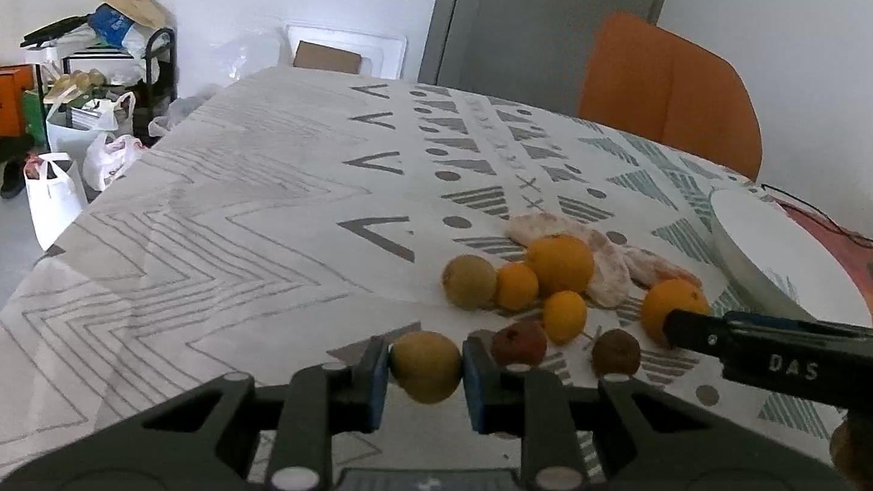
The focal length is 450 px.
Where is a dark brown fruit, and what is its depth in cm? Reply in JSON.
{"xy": [615, 349], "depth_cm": 20.4}
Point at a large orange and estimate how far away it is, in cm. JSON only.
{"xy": [561, 261], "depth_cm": 23.6}
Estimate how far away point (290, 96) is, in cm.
41.2
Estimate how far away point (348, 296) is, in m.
0.217
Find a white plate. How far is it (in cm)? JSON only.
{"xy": [789, 275], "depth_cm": 34.2}
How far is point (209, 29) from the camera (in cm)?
148.8
